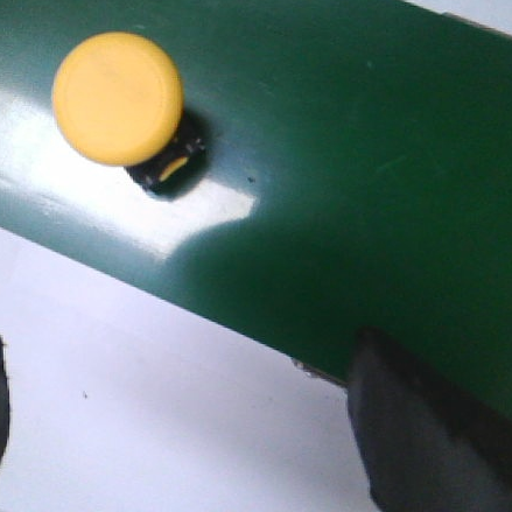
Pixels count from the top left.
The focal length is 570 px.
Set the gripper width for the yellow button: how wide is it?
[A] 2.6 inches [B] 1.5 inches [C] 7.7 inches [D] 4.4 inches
B

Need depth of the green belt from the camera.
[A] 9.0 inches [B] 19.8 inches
A

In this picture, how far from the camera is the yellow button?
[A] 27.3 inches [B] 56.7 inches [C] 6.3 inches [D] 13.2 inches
C

